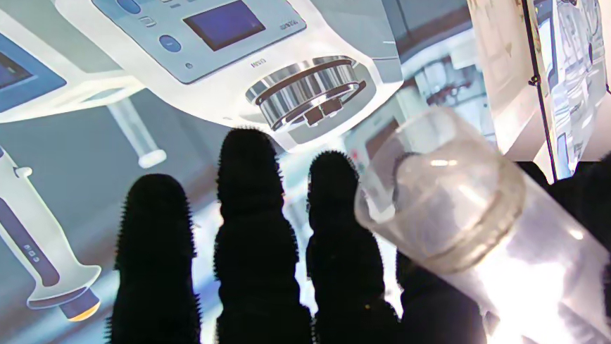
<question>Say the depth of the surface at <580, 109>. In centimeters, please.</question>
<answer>186.9</answer>
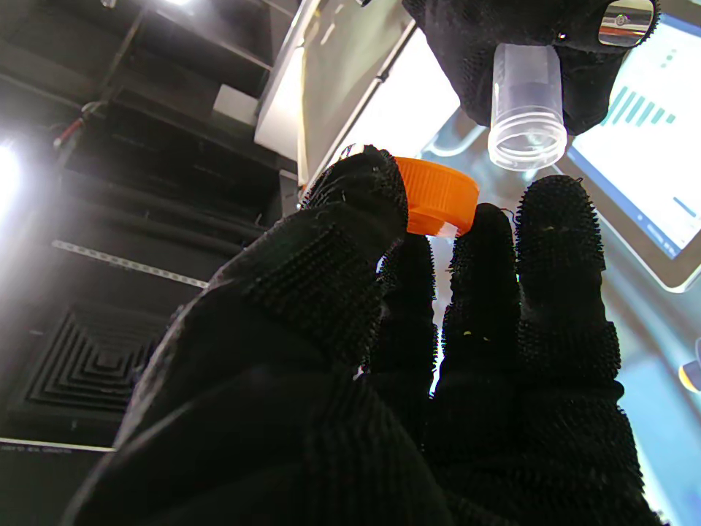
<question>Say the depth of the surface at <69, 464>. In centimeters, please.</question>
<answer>165.2</answer>
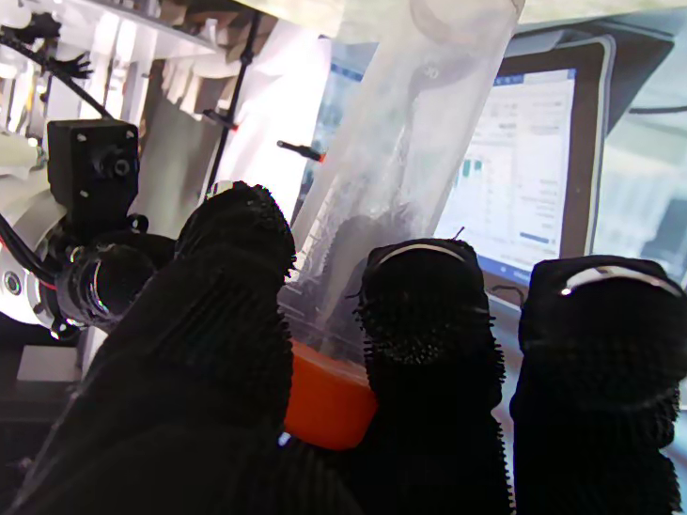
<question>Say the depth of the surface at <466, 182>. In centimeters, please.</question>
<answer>84.6</answer>
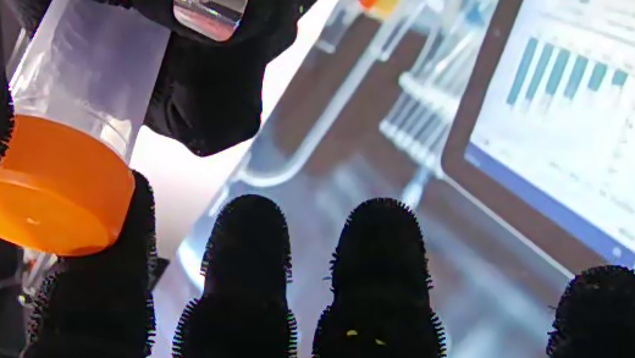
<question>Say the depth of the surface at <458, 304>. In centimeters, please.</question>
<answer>78.1</answer>
